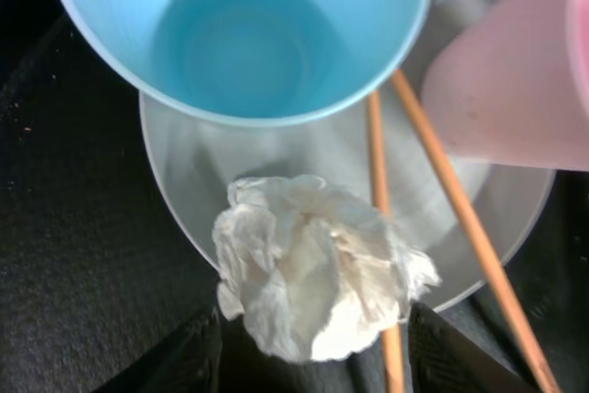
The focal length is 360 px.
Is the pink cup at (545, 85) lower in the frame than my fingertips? no
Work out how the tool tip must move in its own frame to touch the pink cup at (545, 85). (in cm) 6.2 cm to the right, then 5.8 cm up, then 2.6 cm forward
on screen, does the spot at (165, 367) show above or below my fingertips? below
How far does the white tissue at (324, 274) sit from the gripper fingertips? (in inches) 0.6 in
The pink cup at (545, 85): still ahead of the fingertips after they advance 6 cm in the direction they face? no
